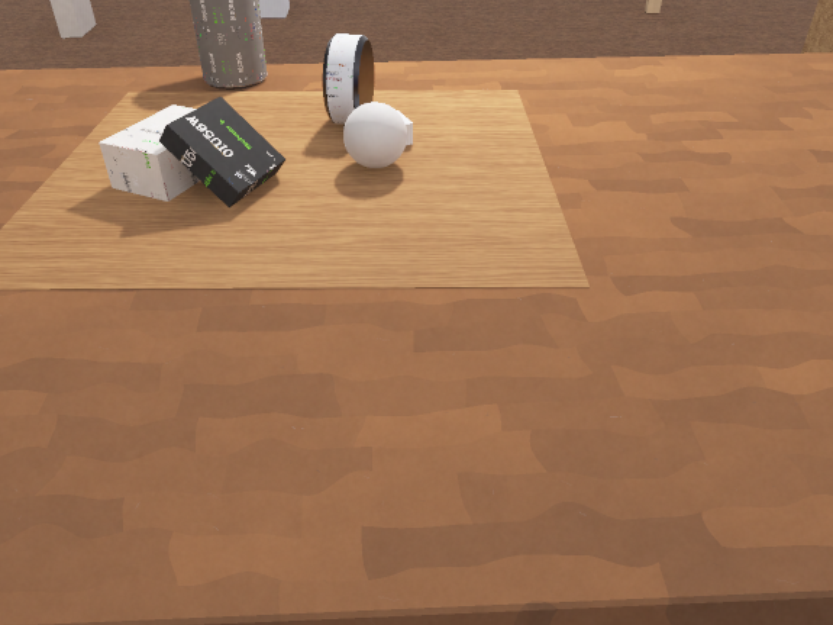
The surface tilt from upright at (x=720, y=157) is 90°.
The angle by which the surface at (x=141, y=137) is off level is 0°.
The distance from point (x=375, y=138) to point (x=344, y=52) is 11.8 cm.
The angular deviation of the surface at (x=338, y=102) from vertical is 10°.
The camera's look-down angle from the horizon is 37°.
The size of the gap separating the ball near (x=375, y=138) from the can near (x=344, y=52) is 3.7 cm.
